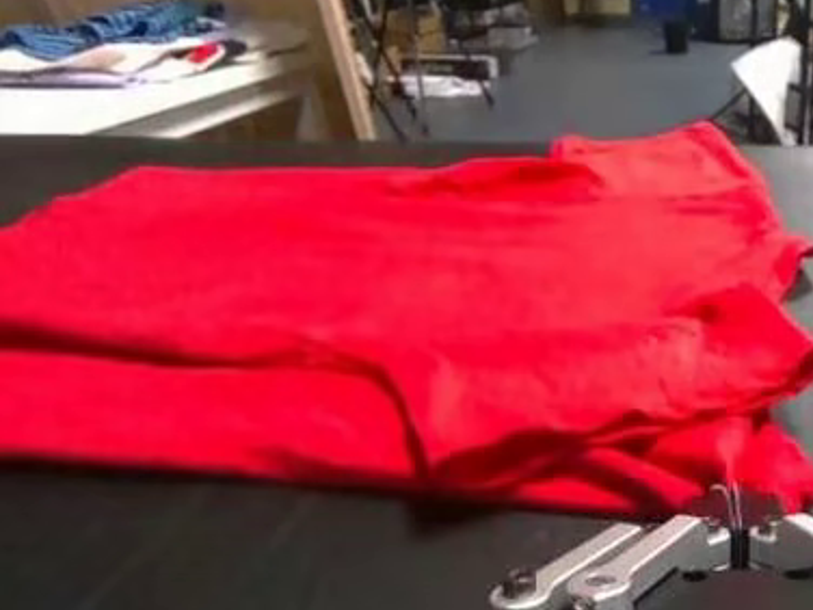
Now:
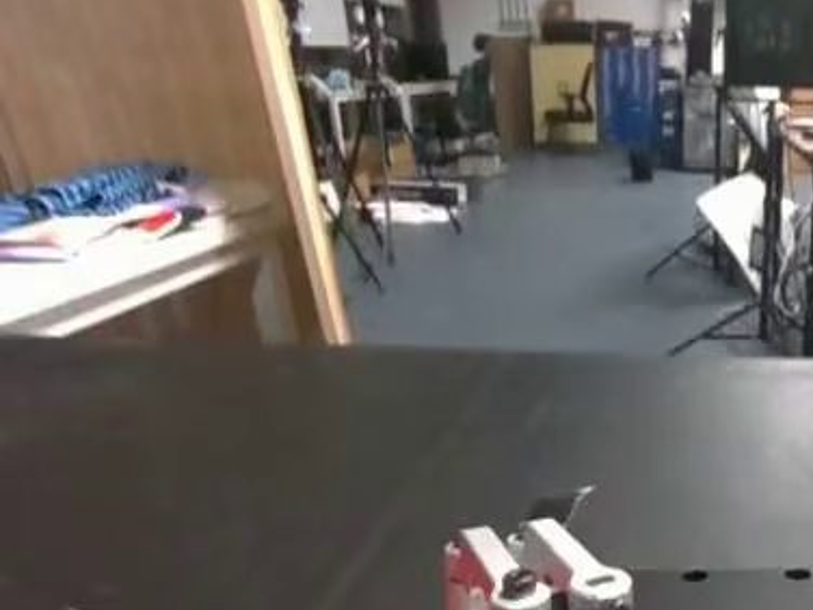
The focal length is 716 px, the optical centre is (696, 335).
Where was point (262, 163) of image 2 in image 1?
[296, 5]
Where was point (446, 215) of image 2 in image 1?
[478, 88]
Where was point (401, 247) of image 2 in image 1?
[434, 120]
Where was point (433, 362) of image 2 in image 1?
[472, 150]
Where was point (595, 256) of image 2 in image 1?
[629, 127]
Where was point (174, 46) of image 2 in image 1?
out of view
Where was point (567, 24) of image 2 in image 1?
out of view
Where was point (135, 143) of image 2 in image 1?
out of view
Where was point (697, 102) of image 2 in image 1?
out of view
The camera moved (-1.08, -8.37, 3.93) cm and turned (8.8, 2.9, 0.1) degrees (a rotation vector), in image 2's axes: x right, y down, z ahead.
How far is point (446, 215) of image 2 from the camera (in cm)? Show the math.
In image 1: (478, 88)
Lens distortion: small
With the camera's turn undone = (478, 88) rotated by (-8.8, -2.9, -0.1) degrees = (447, 203)
Disparity in y = 203 − 215 = -12 px
Pixels from centre = 203 − 335 = -132 px
Depth = (focal length × move down − pixels from centre × move ahead) ÷ disparity = (716 × (-8.37) − (-132) × 3.93) ÷ (-12) = (-5992.92 − (-518.76)) ÷ (-12) = -5474.16 ÷ (-12) = 456.2 cm
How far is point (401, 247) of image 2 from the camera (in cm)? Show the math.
In image 1: (434, 120)
Lens distortion: small
With the camera's turn undone = (434, 120) rotated by (-8.8, -2.9, -0.1) degrees = (401, 233)
Disparity in y = 233 − 247 = -14 px
Pixels from centre = 233 − 335 = -102 px
Depth = (focal length × move down − pixels from centre × move ahead) ÷ disparity = (716 × (-8.37) − (-102) × 3.93) ÷ (-14) = (-5992.92 − (-400.86)) ÷ (-14) = -5592.06 ÷ (-14) = 399.4 cm
